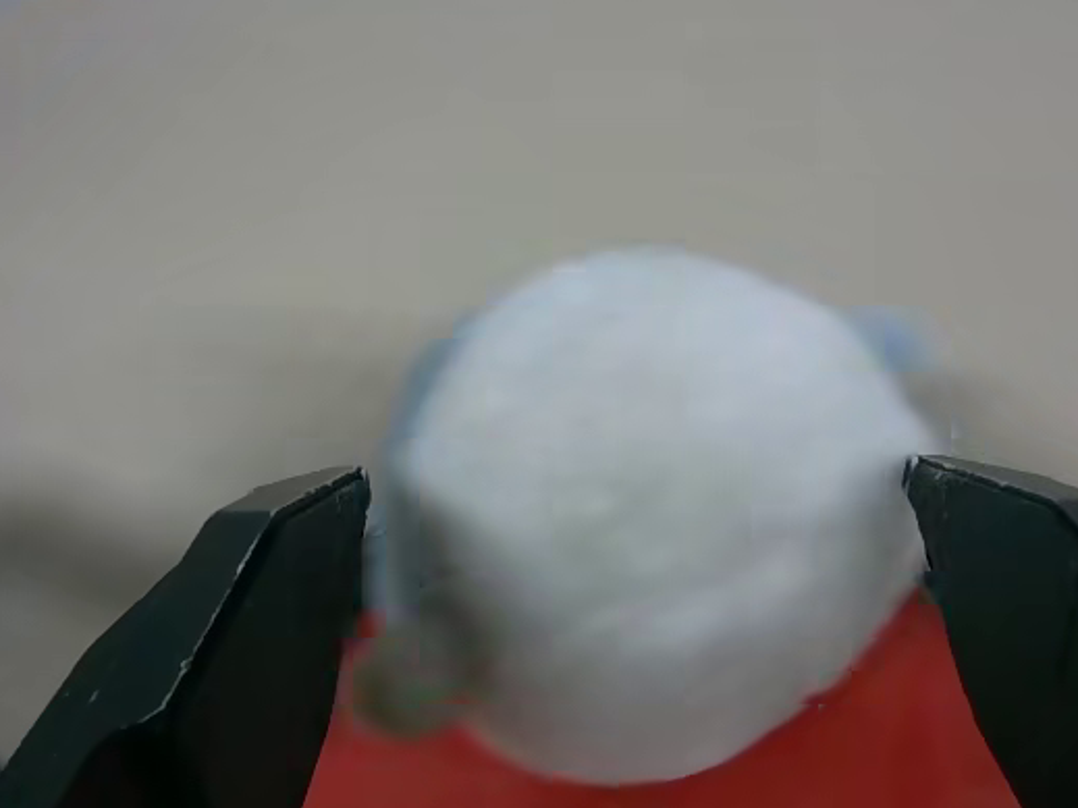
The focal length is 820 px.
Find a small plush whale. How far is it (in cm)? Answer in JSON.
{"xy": [642, 539], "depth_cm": 9.3}
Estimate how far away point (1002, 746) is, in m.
0.080
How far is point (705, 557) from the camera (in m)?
0.094
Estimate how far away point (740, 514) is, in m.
0.095
